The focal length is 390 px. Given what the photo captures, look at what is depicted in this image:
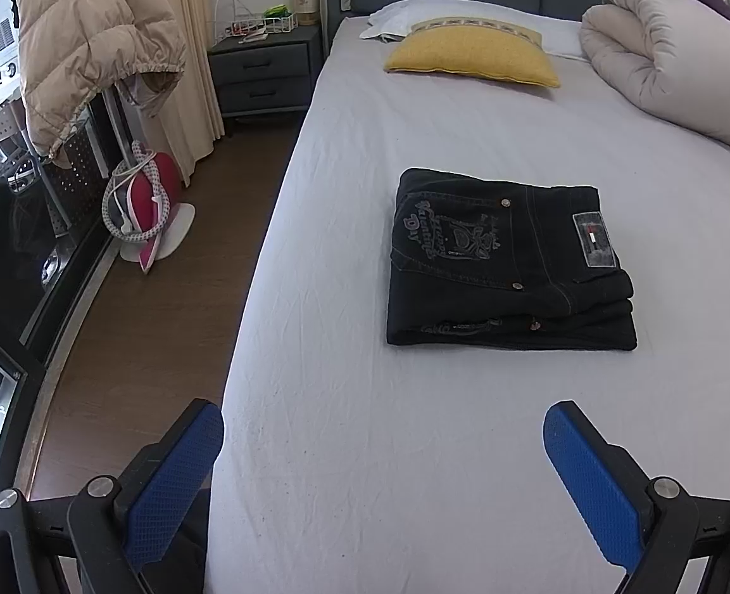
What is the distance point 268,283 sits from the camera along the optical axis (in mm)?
336

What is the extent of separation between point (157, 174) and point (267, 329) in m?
1.081

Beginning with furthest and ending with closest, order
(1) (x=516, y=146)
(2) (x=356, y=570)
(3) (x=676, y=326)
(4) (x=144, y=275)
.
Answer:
(4) (x=144, y=275) → (1) (x=516, y=146) → (3) (x=676, y=326) → (2) (x=356, y=570)

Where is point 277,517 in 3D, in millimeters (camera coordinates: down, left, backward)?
(135, 56, -207)

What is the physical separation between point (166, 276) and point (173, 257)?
0.280ft

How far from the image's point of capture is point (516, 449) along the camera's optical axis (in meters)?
0.233

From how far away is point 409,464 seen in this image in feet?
0.757

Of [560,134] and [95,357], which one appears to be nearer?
[560,134]

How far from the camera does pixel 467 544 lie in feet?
0.636

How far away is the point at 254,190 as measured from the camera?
1.364 metres

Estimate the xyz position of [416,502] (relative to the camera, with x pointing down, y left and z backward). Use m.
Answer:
(0.126, -0.030, -0.214)

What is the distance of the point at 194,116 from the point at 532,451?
5.197 ft

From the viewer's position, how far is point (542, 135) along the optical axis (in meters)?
0.548

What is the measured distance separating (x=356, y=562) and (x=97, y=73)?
111.3cm

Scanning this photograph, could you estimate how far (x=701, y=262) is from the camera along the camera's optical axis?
0.357m

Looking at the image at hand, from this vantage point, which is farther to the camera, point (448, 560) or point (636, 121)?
point (636, 121)

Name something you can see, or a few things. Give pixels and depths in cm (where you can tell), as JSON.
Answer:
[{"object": "white bed sheet", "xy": [395, 454], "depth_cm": 23.5}, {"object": "rolled white duvet", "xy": [688, 68]}, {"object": "red iron", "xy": [145, 201], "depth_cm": 106.9}, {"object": "nightstand", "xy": [262, 71], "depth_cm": 137.7}, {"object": "yellow pillow", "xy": [473, 58], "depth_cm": 70.0}, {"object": "stand", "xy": [116, 118]}]

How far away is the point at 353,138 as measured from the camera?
516 mm
